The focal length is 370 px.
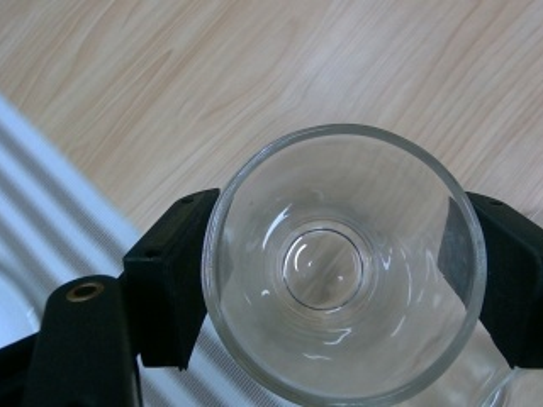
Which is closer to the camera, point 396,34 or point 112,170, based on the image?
point 396,34

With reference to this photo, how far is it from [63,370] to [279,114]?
22.0cm

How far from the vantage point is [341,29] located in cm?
25.8

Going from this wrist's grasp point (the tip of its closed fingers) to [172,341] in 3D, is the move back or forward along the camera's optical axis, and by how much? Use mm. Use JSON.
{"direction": "back", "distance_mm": 36}

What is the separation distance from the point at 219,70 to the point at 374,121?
0.117m

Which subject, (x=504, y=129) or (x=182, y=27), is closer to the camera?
(x=504, y=129)

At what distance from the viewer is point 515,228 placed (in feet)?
0.248

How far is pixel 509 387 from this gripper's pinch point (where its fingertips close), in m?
0.167

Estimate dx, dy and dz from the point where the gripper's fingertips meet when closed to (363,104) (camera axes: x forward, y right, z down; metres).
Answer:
(0.131, 0.043, -0.074)

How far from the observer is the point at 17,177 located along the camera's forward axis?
0.932 feet

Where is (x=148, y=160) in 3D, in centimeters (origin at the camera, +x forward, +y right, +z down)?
(26.6, -8.5, -3.0)

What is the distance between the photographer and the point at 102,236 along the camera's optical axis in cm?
26.0

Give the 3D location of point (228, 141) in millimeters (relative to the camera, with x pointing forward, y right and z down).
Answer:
(257, -29, -43)

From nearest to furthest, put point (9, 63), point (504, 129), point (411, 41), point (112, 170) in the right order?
1. point (504, 129)
2. point (411, 41)
3. point (112, 170)
4. point (9, 63)

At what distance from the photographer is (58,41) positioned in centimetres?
30.5

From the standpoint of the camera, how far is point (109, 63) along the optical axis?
0.290 metres

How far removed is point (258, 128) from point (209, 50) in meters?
0.075

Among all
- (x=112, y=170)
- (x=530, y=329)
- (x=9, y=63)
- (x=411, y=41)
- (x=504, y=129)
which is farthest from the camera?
(x=9, y=63)

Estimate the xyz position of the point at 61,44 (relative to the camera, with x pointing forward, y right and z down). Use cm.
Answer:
(30.3, -16.4, -12.5)

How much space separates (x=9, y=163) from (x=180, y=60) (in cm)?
14.8

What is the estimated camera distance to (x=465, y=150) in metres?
0.224

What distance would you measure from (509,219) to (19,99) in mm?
342

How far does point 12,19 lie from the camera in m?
0.318

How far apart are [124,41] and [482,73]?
0.262 meters

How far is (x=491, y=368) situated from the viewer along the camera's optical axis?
0.640 ft

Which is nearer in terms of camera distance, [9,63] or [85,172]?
[85,172]

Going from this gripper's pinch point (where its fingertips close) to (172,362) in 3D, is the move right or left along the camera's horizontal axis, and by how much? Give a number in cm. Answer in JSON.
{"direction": "left", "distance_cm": 4.0}
